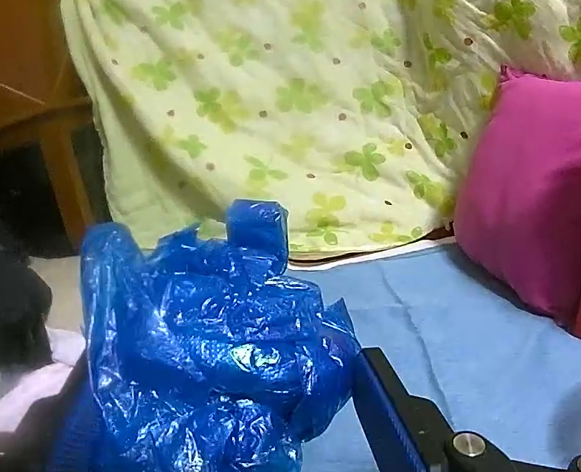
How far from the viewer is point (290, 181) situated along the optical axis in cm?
107.4

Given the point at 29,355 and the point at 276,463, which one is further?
the point at 29,355

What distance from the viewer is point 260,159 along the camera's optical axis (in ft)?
3.564

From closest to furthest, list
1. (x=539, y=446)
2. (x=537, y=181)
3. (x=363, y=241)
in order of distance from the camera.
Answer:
(x=539, y=446)
(x=537, y=181)
(x=363, y=241)

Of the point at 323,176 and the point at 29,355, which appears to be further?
the point at 323,176

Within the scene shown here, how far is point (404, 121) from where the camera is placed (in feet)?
3.592

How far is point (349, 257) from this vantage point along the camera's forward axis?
98.3 cm

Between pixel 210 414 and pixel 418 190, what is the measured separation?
1028 millimetres

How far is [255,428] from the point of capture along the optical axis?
95 millimetres

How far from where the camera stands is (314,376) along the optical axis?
104 mm

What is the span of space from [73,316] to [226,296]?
0.831 metres

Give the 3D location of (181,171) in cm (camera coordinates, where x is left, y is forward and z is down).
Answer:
(25.9, 105.5, -15.6)

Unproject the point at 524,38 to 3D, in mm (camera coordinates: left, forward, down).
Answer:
(-470, 737, -377)

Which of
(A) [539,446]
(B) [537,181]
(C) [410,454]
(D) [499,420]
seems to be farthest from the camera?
(B) [537,181]

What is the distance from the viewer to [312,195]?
1.057m

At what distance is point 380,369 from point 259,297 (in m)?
0.036

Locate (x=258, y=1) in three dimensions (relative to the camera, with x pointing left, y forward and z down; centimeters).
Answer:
(6.6, 104.9, -60.4)

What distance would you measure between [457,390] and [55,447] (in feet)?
1.716

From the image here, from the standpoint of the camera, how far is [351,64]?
1.086m

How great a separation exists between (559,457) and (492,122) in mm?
604

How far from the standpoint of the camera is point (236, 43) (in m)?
1.077

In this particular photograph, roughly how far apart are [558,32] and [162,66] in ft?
3.059

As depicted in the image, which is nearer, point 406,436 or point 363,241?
point 406,436
